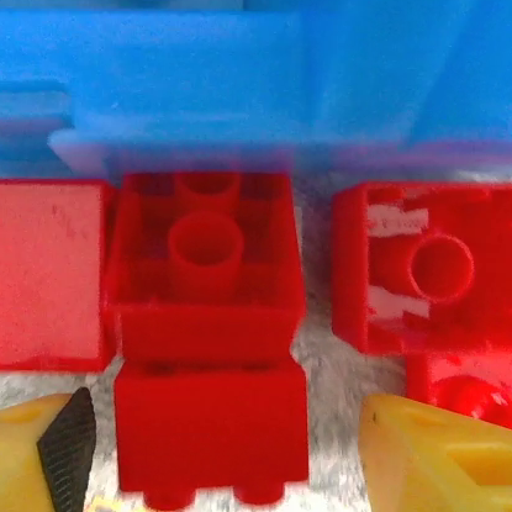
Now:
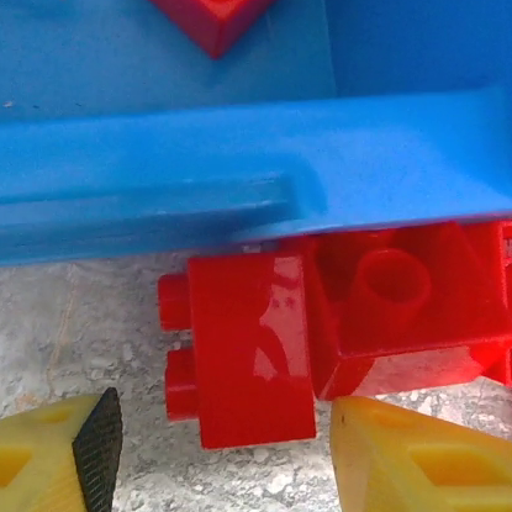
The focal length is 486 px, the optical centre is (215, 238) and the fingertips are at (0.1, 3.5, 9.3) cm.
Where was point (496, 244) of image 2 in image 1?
[359, 208]
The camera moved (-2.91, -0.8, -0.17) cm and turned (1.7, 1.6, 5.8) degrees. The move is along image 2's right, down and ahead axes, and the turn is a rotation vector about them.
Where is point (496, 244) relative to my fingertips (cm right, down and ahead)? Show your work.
Same point in image 1: (359, 208)
Lens distortion: small
Without the rotation = (359, 208) rotated by (-1.7, -1.6, -5.8) degrees = (341, 209)
Disparity in x = 341 - 496 = -155 px
Pixels from centre = 341 - 215 = 126 px
Depth = (focal length * move right - pixels from centre * move ahead) / disparity = (486 * (-2.91) - 126 * (-0.17)) / (-155) = (-1414.26 - (-21.42)) / (-155) = -1392.84 / (-155) = 9.0 cm
Right of the camera = (x - centre x) * depth / focal length = (496 - 215) * 9.0 / 486 = 5.2 cm
Down from the camera = (y - centre y) * depth / focal length = (244 - 238) * 9.0 / 486 = 0.1 cm
Offset = (right, down, depth) - fingertips = (5.2, 0.1, 9.0) - (0.1, 3.5, 9.3) = (5.1, -3.4, -0.3) cm
Between the fingers? no
